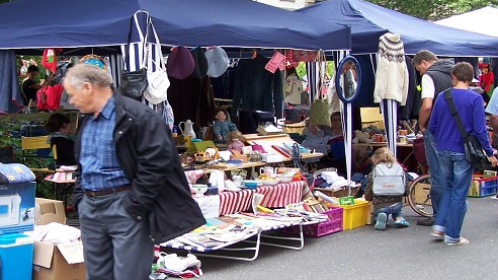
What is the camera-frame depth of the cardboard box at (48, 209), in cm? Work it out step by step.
Opposite edges: (35, 211), (65, 211)
True size across the view ≈ 30.0 cm
Size in the image = 65 − 35 = 30 px
Focal length ≈ 860 px
Distance = focal length × true size ÷ size in the image = 860 × 30.0 ÷ 30 = 860.0 cm
